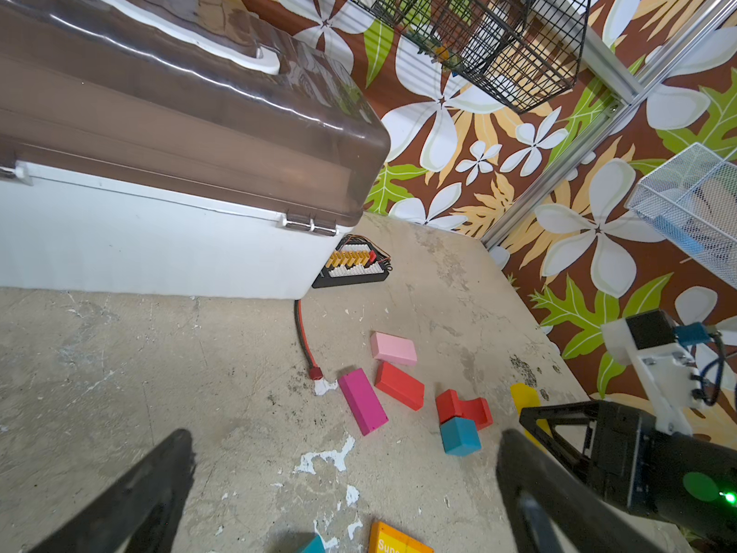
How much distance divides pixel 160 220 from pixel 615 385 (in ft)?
2.642

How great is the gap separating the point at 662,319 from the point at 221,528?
37.9cm

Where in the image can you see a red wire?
[305, 335]

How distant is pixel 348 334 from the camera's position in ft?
1.316

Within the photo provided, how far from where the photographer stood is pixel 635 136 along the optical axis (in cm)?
65.7

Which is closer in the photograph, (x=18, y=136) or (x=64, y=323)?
(x=18, y=136)

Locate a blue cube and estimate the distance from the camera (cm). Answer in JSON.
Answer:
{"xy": [459, 436], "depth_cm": 35.8}

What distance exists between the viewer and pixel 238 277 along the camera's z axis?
312 mm

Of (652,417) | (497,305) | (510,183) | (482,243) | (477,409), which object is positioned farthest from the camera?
(482,243)

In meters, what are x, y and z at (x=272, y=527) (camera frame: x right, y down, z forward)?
(-0.076, 0.184, 0.240)

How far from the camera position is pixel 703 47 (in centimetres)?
59.2

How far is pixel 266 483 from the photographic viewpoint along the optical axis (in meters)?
0.255

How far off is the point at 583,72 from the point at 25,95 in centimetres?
77.6

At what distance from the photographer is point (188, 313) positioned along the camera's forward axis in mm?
306

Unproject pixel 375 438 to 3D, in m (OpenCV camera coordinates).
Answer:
(0.006, 0.161, 0.332)

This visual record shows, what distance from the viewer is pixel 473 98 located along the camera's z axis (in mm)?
563

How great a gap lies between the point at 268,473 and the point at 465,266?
55.5 cm

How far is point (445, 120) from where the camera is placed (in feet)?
1.885

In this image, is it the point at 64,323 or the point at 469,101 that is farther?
the point at 469,101
